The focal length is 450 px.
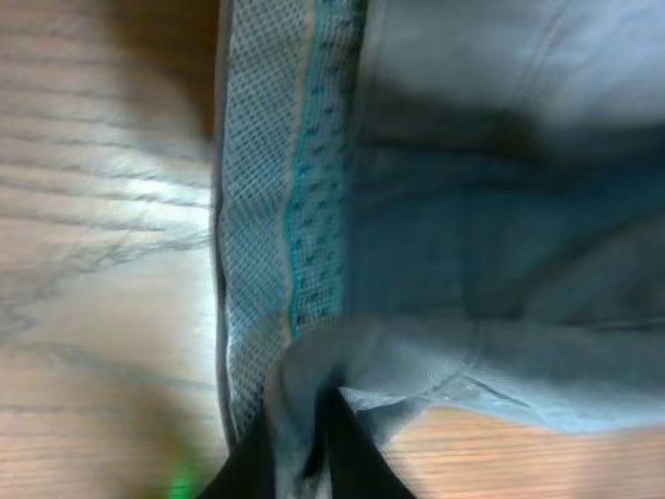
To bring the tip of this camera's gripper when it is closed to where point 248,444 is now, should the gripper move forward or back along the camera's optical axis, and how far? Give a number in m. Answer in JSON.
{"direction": "back", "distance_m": 0.029}

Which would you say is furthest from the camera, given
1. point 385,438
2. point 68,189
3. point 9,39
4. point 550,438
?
point 550,438

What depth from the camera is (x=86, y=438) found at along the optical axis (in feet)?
0.573

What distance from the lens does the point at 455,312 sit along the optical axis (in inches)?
6.45

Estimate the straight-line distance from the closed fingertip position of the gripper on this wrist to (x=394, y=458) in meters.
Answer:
0.152

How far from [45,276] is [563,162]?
17.4 centimetres

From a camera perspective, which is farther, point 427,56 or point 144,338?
point 144,338

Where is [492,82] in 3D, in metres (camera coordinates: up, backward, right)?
(0.050, -0.137, 0.047)

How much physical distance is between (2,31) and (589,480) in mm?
347

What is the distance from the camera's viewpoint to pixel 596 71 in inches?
5.59

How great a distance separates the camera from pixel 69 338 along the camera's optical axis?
5.90 inches

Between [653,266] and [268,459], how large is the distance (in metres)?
0.170

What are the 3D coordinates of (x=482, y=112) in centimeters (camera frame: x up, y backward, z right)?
(4.2, -14.1, 4.6)

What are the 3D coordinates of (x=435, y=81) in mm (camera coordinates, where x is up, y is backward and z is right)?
(49, -133, 30)

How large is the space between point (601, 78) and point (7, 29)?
16.7 centimetres

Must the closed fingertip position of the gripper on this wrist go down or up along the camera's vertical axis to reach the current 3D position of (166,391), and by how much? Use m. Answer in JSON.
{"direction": "down", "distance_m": 0.021}

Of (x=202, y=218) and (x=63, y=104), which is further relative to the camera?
(x=202, y=218)

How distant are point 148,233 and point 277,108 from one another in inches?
2.24

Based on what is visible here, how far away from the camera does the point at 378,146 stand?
0.458ft

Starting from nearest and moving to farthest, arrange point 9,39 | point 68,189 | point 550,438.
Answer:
point 9,39 < point 68,189 < point 550,438

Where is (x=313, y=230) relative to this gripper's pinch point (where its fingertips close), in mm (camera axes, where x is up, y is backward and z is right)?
(39, -40, 1)

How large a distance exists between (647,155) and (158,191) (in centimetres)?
16.6

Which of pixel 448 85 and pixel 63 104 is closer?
pixel 63 104

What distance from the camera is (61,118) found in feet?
0.379

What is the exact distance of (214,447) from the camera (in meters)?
0.193

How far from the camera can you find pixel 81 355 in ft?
0.506

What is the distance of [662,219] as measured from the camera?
170mm
